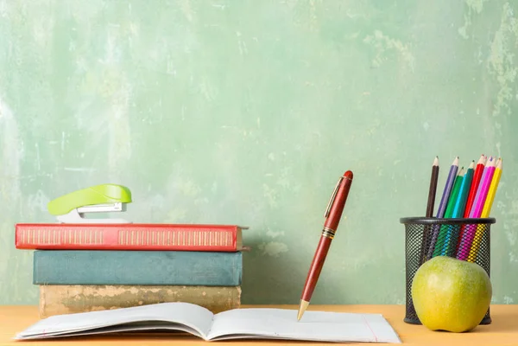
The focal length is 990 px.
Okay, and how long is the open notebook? 12.4 inches
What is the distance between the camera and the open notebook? 33.3 inches
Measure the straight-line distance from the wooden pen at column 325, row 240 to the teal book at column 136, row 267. 7.3 inches
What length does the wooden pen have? 5.5 inches
